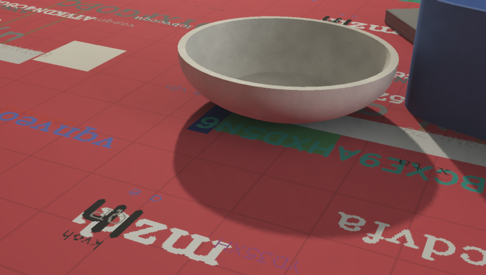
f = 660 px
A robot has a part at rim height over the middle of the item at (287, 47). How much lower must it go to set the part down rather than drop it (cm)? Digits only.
2.9

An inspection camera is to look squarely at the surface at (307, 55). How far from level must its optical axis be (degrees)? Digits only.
49

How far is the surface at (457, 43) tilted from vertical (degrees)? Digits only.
0

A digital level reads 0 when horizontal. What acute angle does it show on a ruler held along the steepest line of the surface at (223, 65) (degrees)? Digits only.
36

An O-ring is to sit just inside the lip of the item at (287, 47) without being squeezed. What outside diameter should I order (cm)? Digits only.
11.8

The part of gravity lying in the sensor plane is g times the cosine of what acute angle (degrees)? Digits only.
27

